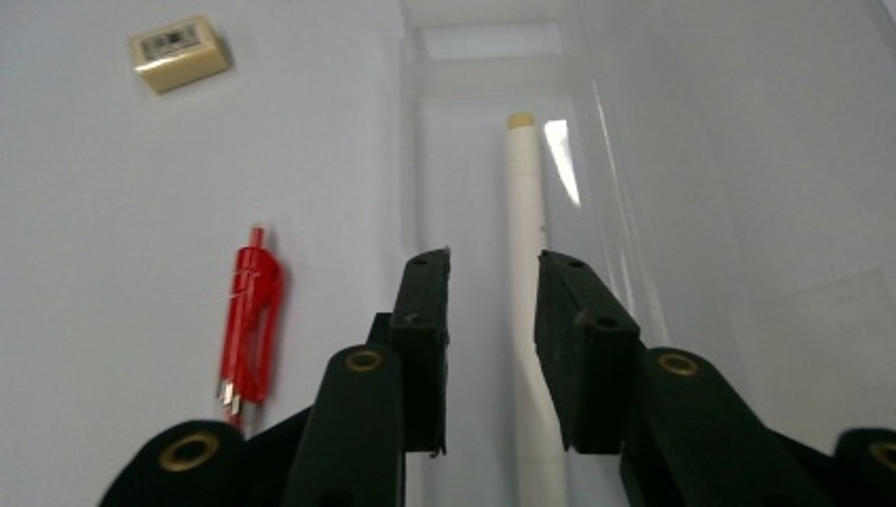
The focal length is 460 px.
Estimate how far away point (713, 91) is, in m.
0.19
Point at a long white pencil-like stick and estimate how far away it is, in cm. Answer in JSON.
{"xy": [525, 212], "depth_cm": 15.4}
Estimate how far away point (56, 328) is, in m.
0.16
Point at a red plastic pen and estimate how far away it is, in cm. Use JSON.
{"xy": [252, 317], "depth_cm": 14.7}
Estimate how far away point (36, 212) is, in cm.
17.4
